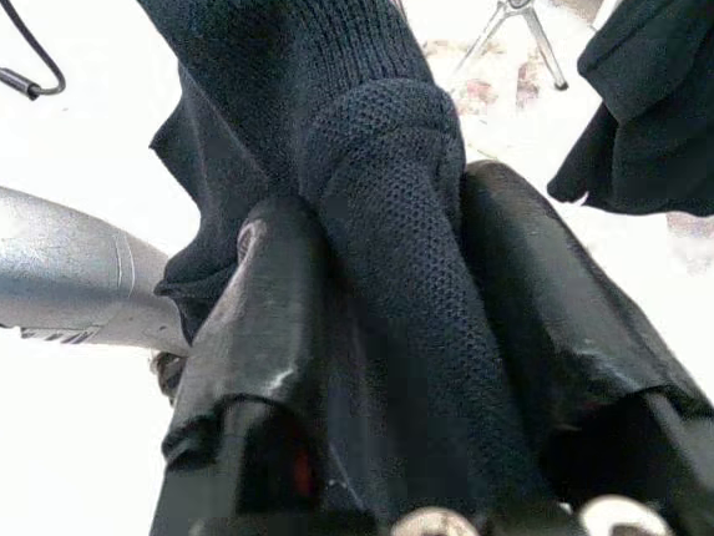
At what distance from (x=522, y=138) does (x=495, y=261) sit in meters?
1.094

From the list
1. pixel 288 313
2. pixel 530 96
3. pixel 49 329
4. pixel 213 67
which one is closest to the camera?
pixel 288 313

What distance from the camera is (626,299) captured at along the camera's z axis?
6.1 centimetres

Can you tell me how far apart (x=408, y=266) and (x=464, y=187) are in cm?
2.0

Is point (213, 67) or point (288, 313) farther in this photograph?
point (213, 67)

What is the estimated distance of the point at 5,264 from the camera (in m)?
0.269

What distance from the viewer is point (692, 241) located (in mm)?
947

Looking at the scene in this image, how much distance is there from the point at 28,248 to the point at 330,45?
0.276m

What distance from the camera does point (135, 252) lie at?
1.139 feet

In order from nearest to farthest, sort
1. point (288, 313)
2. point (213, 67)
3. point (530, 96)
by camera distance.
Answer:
point (288, 313) < point (213, 67) < point (530, 96)

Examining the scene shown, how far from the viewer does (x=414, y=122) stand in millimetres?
70

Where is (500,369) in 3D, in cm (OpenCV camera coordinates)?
(1.7, 1.2, 6.1)

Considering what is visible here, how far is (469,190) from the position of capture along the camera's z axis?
77 millimetres

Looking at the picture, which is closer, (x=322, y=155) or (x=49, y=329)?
(x=322, y=155)

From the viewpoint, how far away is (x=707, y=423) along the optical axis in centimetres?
6.3

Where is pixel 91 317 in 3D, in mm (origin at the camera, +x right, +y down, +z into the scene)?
(-173, 32, 327)

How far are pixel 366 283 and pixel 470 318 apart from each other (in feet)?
0.049

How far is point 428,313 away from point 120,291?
315mm

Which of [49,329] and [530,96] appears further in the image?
[530,96]

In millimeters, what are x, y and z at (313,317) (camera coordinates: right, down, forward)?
(-5, 6, 61)

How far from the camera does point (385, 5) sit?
2.96 inches

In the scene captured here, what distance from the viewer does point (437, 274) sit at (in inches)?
2.54
